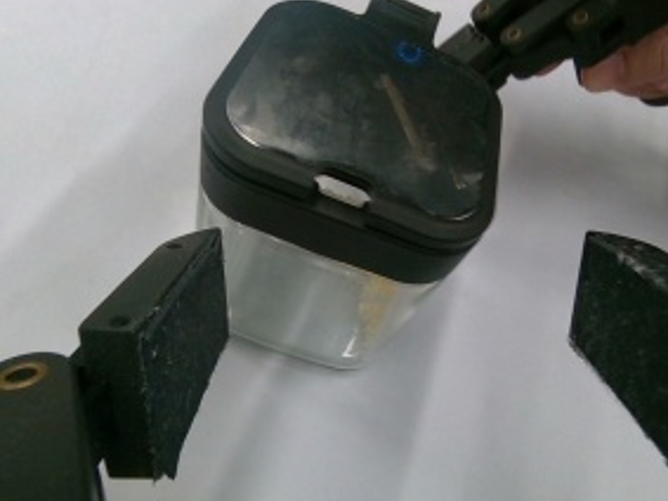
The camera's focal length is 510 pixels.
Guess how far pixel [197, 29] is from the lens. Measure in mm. 268 mm, roughly.
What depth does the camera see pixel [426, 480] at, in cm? 17.2 cm or so.
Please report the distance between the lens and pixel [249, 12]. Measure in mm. About 287 mm from the camera.
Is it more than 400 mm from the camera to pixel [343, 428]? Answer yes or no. No.
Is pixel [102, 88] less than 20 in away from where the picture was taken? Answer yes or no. Yes.
